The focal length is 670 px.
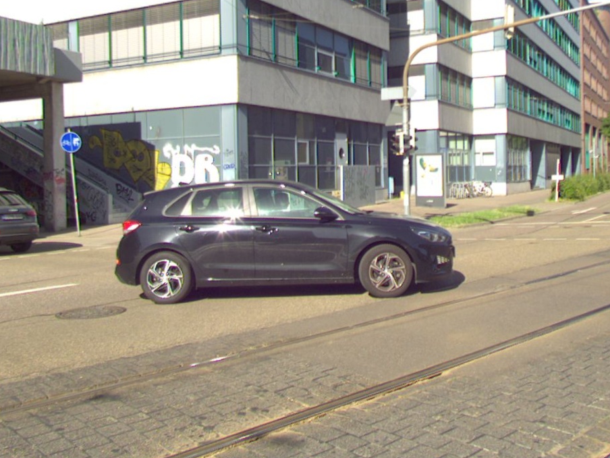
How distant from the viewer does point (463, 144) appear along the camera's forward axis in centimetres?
4363

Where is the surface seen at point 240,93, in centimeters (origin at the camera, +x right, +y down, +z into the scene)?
(-221, -453, 2289)

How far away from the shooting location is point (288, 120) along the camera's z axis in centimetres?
2635

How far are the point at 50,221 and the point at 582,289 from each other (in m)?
11.8

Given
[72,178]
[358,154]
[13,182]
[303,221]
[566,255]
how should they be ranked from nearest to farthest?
[303,221] < [566,255] < [72,178] < [13,182] < [358,154]

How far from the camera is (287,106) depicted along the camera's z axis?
84.4ft

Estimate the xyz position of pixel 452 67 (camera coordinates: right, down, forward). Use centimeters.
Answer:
(914, -969, 4080)

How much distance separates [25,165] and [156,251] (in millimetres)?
19734

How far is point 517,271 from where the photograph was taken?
399 inches

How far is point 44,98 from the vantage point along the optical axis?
22.3 metres

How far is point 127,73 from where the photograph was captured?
82.4 feet

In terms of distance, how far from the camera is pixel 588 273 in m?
9.62

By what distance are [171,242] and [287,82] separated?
1854 centimetres

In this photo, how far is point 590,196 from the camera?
43.8m

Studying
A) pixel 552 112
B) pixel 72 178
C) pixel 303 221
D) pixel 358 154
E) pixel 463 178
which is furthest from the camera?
pixel 552 112

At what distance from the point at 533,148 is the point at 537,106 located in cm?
390

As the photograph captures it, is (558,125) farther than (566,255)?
Yes

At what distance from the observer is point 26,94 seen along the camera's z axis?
22.6 meters

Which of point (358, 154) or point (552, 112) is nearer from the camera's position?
point (358, 154)

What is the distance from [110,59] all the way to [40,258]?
1174 centimetres

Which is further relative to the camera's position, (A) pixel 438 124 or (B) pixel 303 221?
(A) pixel 438 124

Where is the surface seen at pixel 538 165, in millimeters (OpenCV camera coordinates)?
(19734, -5190, 56181)

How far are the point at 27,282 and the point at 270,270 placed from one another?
17.8 ft
